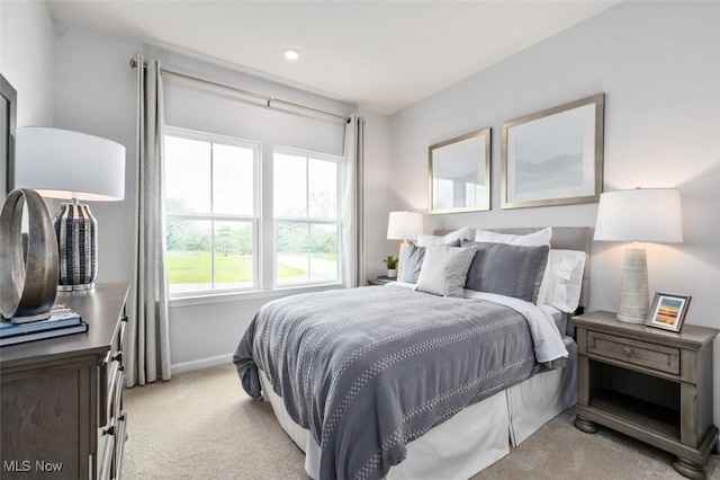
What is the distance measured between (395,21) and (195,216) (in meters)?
2.39

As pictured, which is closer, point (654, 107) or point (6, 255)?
point (6, 255)

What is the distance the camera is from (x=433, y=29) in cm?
259

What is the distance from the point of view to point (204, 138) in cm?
314

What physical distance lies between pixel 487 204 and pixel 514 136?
2.09 ft

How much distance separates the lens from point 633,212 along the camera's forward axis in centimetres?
190

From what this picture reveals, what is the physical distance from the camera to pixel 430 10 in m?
2.36

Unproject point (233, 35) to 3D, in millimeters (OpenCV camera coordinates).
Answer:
(-1018, -1643, 2662)

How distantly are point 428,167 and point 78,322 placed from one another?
3515 mm

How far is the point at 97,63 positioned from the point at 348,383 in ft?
10.3

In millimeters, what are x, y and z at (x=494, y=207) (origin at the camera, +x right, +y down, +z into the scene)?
(1276, -304, 3139)

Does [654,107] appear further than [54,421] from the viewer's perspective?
Yes

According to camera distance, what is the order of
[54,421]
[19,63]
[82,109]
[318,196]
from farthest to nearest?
[318,196] > [82,109] > [19,63] > [54,421]

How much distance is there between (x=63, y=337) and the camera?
0.83 m

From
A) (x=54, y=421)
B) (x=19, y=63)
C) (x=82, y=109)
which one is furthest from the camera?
(x=82, y=109)

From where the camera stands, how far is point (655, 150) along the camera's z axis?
215 centimetres

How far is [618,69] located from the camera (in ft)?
7.58

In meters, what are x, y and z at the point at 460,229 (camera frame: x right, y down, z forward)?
(0.98, -0.10, 3.22)

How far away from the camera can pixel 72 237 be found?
1.59 metres

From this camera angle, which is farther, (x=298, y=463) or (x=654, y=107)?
(x=654, y=107)

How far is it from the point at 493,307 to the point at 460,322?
0.39m

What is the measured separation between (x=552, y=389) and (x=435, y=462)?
1137 millimetres

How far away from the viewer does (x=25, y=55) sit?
5.95 ft
